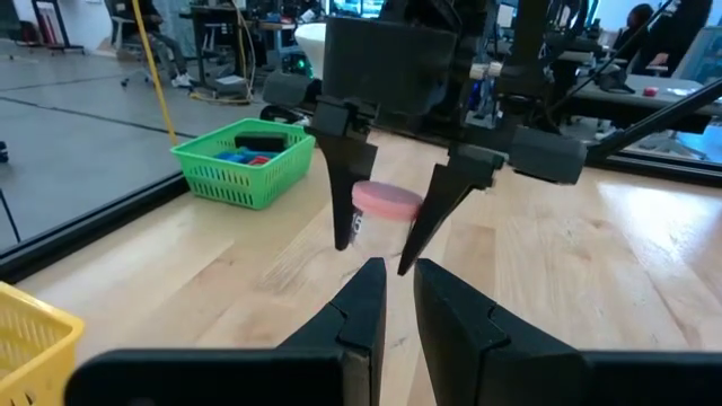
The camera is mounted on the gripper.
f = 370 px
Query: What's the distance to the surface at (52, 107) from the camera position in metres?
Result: around 3.36 m
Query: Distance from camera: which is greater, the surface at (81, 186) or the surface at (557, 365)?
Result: the surface at (81, 186)
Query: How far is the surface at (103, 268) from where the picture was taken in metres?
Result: around 0.29 m
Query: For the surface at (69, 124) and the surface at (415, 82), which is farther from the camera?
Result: the surface at (69, 124)
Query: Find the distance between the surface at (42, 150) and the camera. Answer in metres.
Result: around 2.51 m
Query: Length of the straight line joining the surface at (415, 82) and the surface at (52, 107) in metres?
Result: around 4.44 m
